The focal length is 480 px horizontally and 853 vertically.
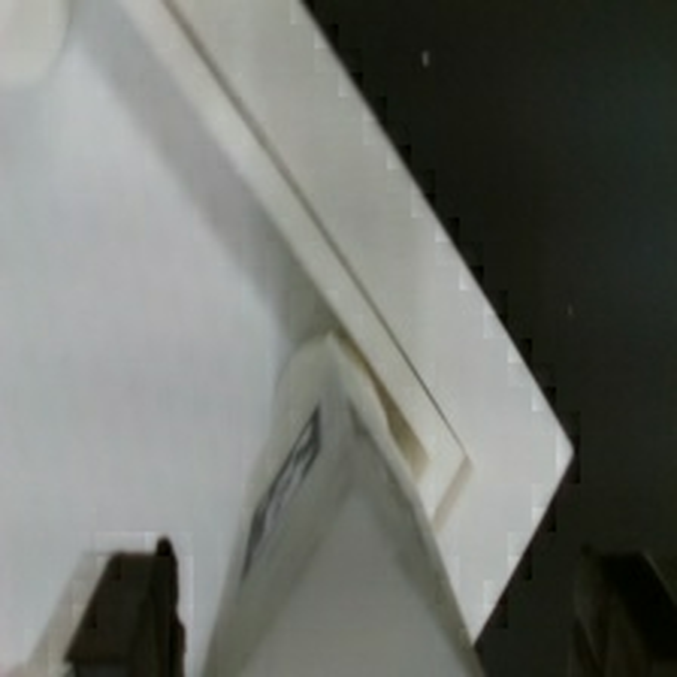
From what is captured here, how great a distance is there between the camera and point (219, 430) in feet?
0.48

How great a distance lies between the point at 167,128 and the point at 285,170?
44 millimetres

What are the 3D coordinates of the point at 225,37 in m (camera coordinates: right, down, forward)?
(-0.028, -0.039, 0.113)

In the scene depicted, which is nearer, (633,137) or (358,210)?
(358,210)

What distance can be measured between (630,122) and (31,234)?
18.2cm

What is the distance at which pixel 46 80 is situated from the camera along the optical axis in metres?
0.14

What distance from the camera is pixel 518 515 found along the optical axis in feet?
0.42

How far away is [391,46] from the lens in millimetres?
144

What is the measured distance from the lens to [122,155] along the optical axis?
0.14 metres

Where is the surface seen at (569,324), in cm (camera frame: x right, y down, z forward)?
(7.4, -0.2, 15.6)

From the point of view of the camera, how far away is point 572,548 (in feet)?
0.54

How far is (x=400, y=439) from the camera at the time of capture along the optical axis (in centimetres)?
12.7

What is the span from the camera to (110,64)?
13.5 centimetres

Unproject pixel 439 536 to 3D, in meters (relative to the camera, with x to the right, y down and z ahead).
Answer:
(0.026, 0.031, 0.128)

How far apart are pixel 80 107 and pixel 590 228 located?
15.6cm

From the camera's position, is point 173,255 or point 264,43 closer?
point 264,43

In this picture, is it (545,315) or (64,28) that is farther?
(545,315)

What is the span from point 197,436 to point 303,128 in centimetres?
6.6

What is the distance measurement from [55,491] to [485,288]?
0.14 m

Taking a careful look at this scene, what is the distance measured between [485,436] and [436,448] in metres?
0.01

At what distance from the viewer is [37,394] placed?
0.467 feet
